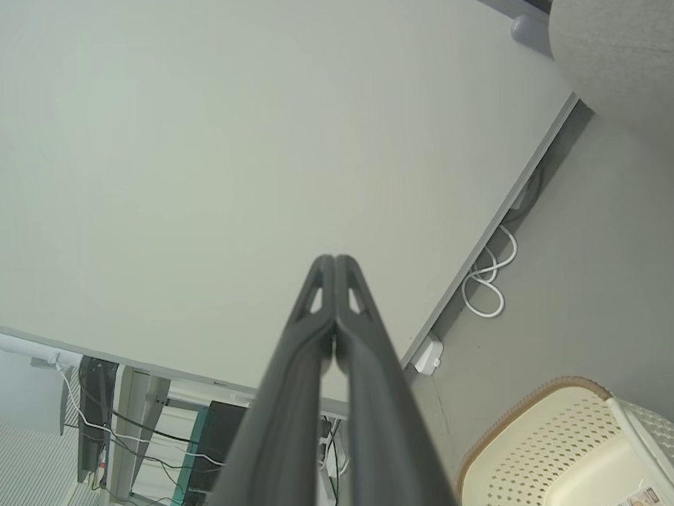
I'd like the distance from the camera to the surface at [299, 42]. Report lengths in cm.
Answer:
Its depth is about 56.4 cm.
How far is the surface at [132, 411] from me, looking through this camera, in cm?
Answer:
I'd estimate 119.7 cm.
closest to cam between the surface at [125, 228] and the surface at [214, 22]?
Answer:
The surface at [214, 22], it seems.
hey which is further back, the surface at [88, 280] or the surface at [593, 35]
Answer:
The surface at [88, 280] is farther.
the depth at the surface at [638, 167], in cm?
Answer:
55.4 cm from the camera.
